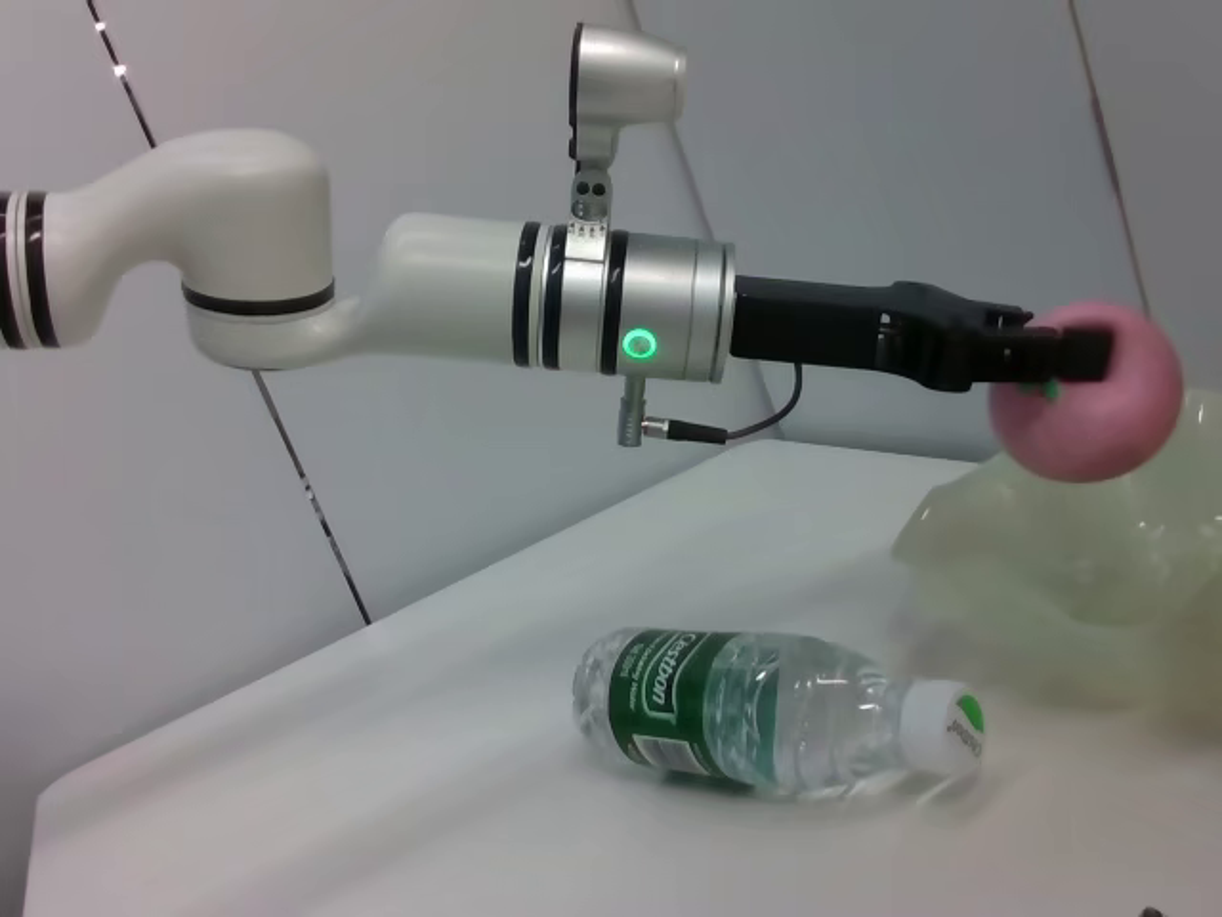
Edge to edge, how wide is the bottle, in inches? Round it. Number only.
2
